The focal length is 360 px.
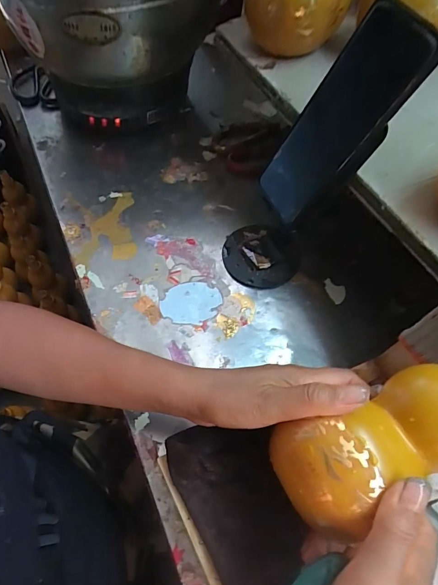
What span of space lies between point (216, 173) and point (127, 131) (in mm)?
147

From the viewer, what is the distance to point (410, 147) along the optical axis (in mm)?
384

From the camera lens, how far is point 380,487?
202 millimetres

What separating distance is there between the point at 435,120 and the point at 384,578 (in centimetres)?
39.8

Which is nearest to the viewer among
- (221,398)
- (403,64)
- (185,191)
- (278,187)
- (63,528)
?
(221,398)

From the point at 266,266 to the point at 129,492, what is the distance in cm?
30.5

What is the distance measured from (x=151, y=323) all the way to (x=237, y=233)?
0.161m

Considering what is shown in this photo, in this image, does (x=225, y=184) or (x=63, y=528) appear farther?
(x=225, y=184)

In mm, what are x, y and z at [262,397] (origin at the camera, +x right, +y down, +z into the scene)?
(26, 73, 238)

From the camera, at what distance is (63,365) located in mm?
273

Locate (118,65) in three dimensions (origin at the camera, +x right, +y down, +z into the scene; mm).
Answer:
(-129, -262, 465)

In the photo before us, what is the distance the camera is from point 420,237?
0.324 m

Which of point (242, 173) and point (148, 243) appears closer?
point (148, 243)

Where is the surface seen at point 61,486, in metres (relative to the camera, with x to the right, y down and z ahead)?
(-0.160, 0.197, 0.311)

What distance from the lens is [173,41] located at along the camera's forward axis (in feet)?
1.545

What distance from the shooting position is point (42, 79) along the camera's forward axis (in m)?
0.628

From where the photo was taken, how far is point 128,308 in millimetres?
402

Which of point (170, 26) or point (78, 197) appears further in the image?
point (78, 197)

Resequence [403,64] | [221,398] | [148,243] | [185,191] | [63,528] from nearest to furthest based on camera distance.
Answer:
[221,398]
[63,528]
[403,64]
[148,243]
[185,191]

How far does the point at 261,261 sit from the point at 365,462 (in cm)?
27.5

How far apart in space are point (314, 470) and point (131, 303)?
270 mm

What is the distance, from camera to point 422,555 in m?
0.216

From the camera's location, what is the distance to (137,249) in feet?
1.465
